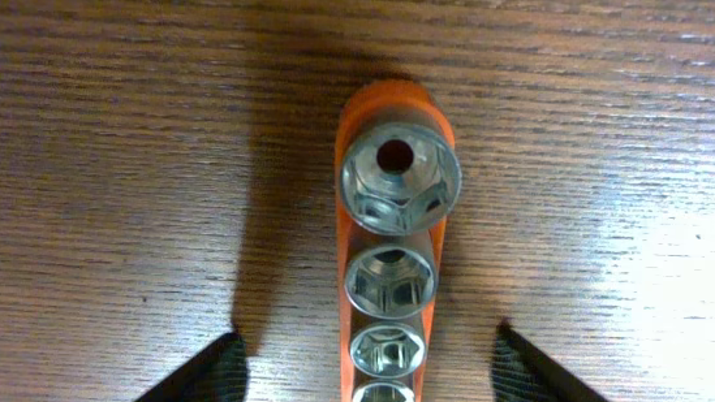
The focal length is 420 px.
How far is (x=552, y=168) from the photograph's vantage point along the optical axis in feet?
0.244

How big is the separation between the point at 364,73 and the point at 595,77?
1.48 inches

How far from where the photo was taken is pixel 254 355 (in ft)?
0.331

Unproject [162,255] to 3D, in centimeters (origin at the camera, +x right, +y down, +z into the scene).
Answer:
(-4.0, 1.1, 8.9)

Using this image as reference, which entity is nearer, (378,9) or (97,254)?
(378,9)

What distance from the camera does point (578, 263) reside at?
8.3 centimetres

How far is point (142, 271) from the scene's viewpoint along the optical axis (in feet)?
0.297

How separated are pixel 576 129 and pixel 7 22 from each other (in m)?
0.094

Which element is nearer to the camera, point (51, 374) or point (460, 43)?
point (460, 43)

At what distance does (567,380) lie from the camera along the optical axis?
0.218 ft

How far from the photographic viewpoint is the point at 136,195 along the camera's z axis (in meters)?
0.082

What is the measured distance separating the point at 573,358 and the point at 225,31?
9.9 cm

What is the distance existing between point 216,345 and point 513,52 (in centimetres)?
7.6

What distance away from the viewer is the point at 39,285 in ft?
0.309

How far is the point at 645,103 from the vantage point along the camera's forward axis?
6.8cm

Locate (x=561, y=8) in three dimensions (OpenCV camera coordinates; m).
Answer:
(0.031, -0.029, 0.063)

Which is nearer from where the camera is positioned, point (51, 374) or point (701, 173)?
point (701, 173)

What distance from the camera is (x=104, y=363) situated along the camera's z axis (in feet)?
0.345

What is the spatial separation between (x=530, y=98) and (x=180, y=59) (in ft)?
0.190

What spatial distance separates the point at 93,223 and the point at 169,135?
0.089 ft

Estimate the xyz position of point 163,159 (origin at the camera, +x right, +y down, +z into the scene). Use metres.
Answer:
(-0.035, -0.008, 0.078)
